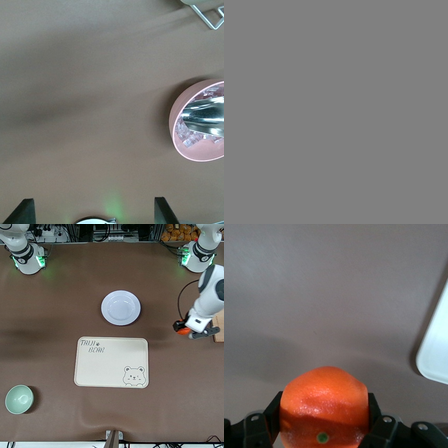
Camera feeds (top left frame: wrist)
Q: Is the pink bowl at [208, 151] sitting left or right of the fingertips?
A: right
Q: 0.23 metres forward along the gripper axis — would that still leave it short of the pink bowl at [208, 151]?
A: yes
